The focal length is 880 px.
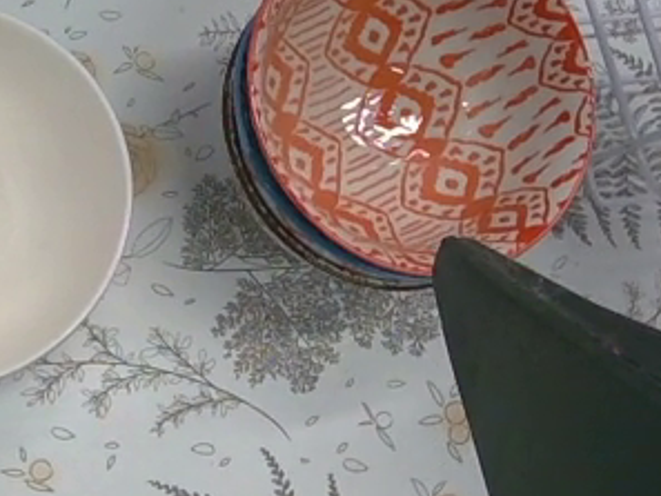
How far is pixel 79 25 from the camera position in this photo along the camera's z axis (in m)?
0.329

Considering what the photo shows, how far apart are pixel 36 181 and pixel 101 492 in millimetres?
111

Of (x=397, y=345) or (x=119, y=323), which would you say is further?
(x=397, y=345)

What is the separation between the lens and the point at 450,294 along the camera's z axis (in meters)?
0.150

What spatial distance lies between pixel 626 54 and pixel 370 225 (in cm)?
20.1

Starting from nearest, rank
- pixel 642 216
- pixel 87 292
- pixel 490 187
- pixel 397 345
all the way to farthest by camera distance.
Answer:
1. pixel 87 292
2. pixel 490 187
3. pixel 397 345
4. pixel 642 216

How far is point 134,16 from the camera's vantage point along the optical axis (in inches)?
13.33

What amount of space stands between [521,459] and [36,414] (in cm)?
22.2

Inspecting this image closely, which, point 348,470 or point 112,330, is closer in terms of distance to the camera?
point 112,330

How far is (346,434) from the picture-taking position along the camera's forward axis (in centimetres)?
34.6

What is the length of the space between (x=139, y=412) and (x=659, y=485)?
25.1cm

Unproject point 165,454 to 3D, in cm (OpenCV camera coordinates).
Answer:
(-6.0, 7.4, 31.8)

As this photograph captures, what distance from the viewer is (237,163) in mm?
283

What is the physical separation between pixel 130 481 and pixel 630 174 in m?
0.261

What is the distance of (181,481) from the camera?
1.045ft

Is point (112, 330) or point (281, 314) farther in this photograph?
point (281, 314)

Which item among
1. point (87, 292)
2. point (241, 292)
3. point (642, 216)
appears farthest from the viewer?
point (642, 216)

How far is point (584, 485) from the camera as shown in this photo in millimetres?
105

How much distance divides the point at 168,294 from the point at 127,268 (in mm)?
18

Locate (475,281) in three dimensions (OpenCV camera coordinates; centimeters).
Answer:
(2.1, 0.5, 13.8)

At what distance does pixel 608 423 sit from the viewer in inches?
3.87

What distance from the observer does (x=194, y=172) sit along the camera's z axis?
1.110 ft

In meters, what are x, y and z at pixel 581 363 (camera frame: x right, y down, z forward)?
(0.027, 0.012, 0.104)
